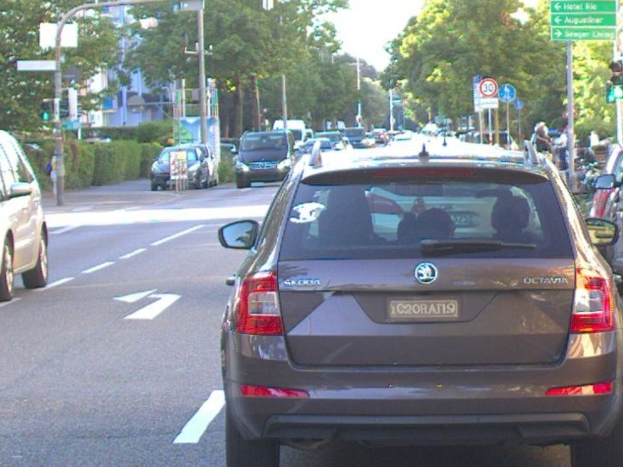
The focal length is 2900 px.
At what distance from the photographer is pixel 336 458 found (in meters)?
11.8

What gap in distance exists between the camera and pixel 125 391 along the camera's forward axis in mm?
17290

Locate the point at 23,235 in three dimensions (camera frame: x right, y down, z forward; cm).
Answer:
(-283, 2, 2872)

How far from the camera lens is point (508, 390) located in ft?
37.3

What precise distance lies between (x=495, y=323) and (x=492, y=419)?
1.23 feet

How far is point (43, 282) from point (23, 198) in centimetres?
87

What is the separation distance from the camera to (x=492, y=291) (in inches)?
449

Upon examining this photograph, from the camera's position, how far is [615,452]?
473 inches

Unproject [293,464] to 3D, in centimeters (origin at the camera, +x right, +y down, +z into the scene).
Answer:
(-8, 96, 1222)

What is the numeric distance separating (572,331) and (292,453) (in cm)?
140

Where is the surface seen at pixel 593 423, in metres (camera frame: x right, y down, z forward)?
(1.11, 0.75, 11.46)

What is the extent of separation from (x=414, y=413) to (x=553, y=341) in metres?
0.62

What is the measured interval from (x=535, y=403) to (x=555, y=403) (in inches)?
3.1

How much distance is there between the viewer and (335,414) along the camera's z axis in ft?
37.2

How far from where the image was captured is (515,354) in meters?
11.4

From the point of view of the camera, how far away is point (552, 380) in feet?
37.4

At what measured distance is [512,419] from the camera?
448 inches
